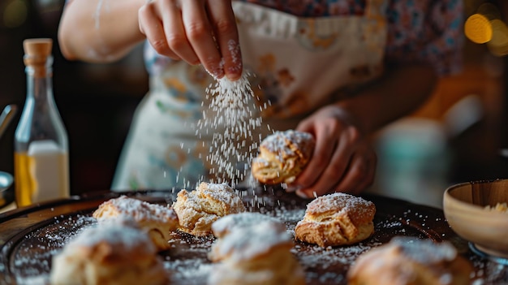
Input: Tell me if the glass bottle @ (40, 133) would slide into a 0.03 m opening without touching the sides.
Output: No.
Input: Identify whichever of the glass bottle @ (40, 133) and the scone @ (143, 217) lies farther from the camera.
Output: glass bottle
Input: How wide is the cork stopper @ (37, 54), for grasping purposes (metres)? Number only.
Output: 0.03
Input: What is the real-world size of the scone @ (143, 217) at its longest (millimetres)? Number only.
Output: 81
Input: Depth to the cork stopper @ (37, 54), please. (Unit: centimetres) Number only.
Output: 116
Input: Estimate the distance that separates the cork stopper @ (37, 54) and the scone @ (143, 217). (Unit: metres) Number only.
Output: 0.33
